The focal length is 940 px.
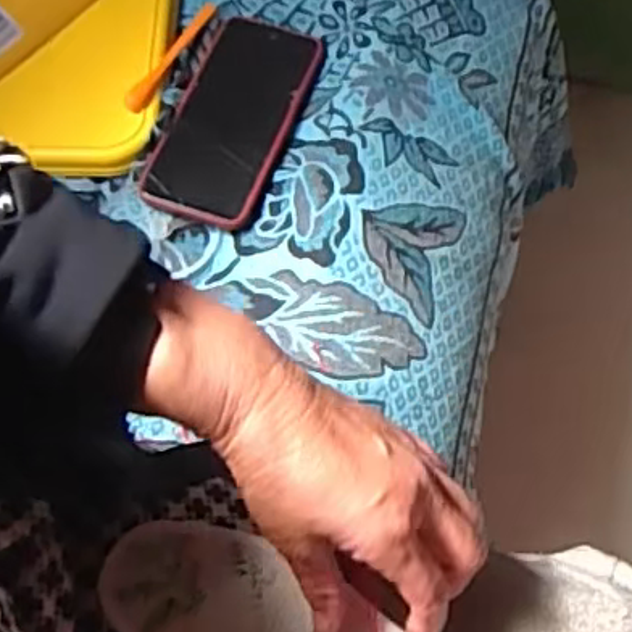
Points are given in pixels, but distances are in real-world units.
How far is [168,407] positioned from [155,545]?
0.087 m

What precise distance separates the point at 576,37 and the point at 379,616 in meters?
0.863

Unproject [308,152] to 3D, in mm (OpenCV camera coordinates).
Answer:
(-5, -112, 643)

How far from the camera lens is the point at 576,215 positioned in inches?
42.00

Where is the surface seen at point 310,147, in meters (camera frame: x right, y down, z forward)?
(-0.003, -0.116, 0.645)

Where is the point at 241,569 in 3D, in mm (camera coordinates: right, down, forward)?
(-34, 115, 429)

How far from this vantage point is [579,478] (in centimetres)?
99.6

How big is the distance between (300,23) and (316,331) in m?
0.249

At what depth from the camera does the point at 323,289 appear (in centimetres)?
58.7

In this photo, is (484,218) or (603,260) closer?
(484,218)

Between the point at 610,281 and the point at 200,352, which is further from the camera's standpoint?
the point at 610,281

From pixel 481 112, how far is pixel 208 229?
0.701 ft

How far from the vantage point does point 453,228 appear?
2.079ft

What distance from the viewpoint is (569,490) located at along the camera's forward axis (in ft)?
3.254

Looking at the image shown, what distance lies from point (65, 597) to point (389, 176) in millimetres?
341

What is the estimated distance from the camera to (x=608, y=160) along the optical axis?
3.643ft

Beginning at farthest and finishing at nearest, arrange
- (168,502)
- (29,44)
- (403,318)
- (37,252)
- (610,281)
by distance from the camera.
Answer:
(610,281)
(29,44)
(403,318)
(168,502)
(37,252)

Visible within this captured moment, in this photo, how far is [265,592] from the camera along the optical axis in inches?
16.74

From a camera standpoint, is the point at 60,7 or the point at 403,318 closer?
the point at 403,318

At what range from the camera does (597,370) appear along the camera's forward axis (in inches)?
40.03

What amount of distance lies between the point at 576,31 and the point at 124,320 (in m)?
0.892

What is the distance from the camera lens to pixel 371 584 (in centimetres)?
43.5

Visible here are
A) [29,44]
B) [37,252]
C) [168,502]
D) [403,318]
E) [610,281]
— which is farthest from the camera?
[610,281]
